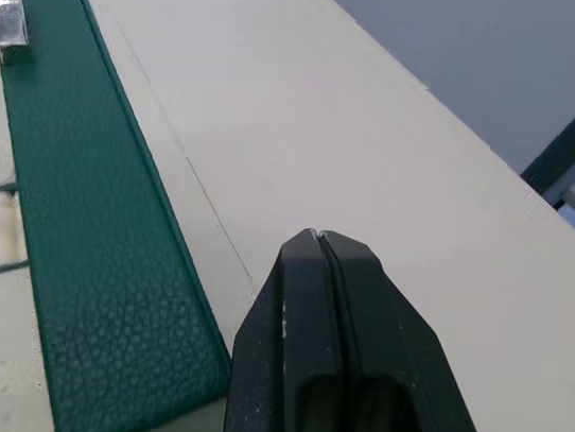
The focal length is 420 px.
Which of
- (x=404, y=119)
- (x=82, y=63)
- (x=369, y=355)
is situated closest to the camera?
(x=369, y=355)

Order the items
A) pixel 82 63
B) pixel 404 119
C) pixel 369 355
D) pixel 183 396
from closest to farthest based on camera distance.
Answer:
pixel 369 355 < pixel 183 396 < pixel 82 63 < pixel 404 119

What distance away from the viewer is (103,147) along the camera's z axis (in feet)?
0.38

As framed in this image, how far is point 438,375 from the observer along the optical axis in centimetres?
6.2

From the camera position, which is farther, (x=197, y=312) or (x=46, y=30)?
(x=46, y=30)

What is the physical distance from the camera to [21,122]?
0.11 m

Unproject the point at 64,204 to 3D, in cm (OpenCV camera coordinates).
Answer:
(-5.3, -0.3, 9.8)

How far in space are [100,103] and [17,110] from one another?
0.071ft

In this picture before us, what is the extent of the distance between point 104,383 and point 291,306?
44 mm

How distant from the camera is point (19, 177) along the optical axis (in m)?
0.10

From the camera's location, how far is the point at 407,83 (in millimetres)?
534

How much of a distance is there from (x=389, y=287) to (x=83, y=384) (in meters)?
0.06

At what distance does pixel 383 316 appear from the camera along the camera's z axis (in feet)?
0.22

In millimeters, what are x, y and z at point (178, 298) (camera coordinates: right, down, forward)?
(-23, 18, 89)

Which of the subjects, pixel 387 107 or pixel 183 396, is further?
pixel 387 107

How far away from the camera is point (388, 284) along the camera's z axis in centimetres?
7.2

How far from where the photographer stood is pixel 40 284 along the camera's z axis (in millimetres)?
90

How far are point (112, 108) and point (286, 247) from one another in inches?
2.97

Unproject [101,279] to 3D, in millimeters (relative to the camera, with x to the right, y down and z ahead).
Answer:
(-41, 14, 91)

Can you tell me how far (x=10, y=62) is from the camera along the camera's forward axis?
0.12 meters

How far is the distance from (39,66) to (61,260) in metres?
0.06

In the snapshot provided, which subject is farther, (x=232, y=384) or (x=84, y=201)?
(x=84, y=201)
